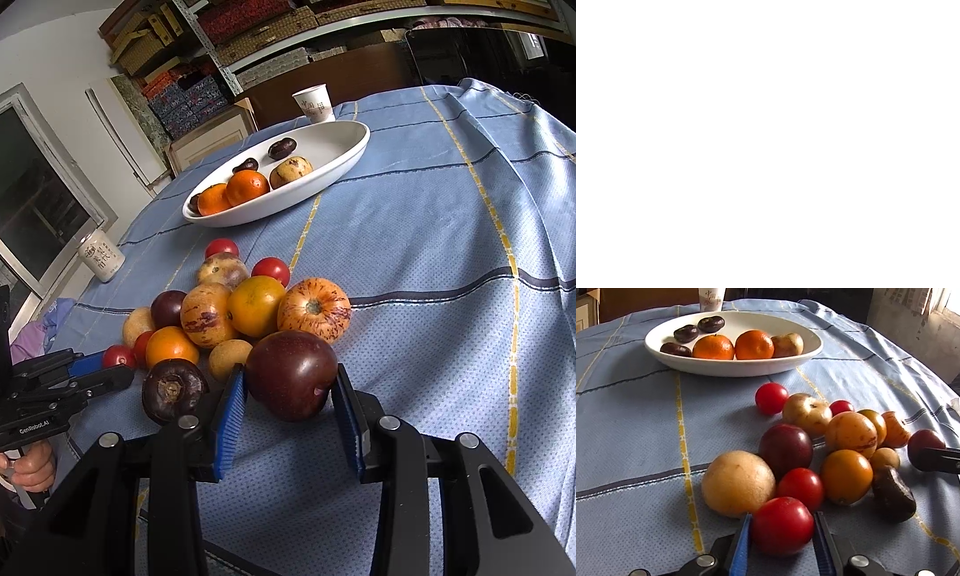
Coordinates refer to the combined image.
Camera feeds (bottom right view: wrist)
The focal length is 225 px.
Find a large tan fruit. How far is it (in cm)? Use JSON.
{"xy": [737, 487], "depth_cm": 12.6}
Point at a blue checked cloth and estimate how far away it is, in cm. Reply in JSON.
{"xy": [602, 449], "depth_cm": 15.3}
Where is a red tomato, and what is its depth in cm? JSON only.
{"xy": [781, 524], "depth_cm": 10.6}
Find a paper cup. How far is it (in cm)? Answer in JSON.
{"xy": [711, 296], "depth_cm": 40.2}
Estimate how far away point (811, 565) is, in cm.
12.3
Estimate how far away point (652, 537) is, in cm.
11.9
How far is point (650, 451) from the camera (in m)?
0.163
